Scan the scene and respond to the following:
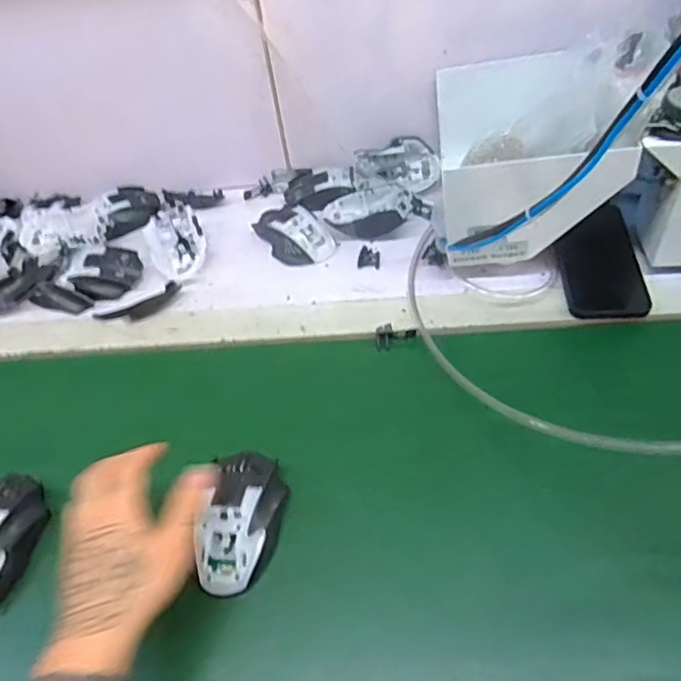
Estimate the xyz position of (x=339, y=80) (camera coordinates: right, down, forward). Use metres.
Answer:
(-0.001, -0.312, 0.696)

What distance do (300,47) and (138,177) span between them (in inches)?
12.10

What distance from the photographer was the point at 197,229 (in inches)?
28.63

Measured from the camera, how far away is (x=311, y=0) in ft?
2.07

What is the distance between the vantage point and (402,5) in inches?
25.23

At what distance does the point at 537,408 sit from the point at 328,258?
11.66 inches

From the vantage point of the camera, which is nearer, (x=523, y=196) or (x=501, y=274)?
(x=523, y=196)

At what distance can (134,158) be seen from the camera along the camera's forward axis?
31.84 inches

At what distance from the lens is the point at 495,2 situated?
63.5cm

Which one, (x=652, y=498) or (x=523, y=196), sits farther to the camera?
(x=523, y=196)

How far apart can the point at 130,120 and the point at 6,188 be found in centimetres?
22.1

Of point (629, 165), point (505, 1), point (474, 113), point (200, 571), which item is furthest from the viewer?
point (474, 113)

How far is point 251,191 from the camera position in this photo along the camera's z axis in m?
0.81

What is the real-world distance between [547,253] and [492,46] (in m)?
0.25

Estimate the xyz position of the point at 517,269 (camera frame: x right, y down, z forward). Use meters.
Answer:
(0.199, -0.080, 0.655)

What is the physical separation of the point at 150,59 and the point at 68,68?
10.5 centimetres

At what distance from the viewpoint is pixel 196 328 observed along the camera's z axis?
2.135 feet

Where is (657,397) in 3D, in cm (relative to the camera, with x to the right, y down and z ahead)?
(30.2, 5.4, 55.4)

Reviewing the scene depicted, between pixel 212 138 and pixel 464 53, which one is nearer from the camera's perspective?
pixel 464 53

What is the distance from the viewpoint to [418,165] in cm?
76.7

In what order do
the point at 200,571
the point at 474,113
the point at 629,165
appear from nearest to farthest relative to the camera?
the point at 200,571, the point at 629,165, the point at 474,113

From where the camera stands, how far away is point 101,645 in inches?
13.66

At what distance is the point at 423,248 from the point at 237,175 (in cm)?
29.8
